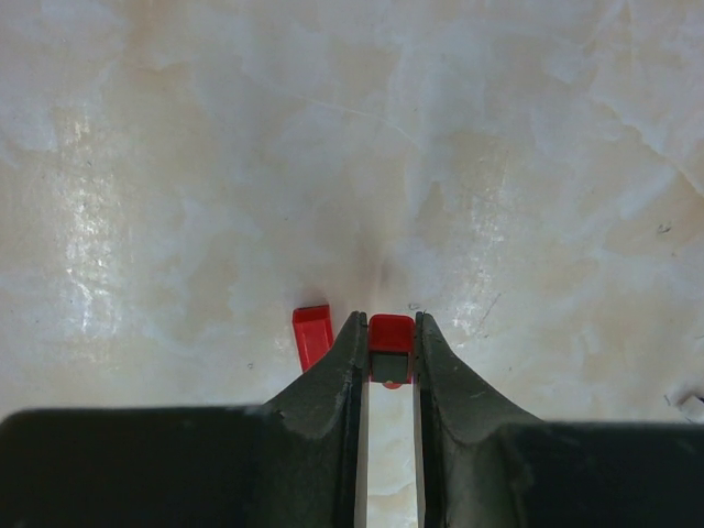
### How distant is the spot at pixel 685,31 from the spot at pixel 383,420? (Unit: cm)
17.7 cm.

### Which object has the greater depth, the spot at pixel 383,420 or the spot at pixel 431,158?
The spot at pixel 383,420.

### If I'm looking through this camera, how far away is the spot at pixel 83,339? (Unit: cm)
17.2 cm.

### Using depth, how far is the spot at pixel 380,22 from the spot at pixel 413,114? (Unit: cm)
2.9 cm.

